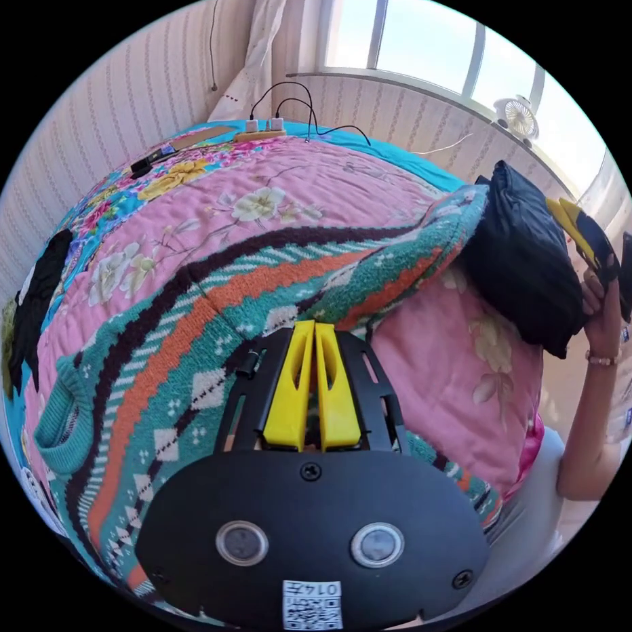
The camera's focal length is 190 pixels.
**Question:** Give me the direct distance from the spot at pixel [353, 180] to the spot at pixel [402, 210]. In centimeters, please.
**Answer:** 11.9

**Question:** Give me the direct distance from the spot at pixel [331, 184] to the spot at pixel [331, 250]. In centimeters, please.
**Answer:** 18.4

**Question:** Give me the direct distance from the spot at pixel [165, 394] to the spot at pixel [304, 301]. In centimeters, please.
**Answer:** 16.0

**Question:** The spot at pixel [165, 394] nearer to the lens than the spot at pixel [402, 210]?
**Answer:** yep

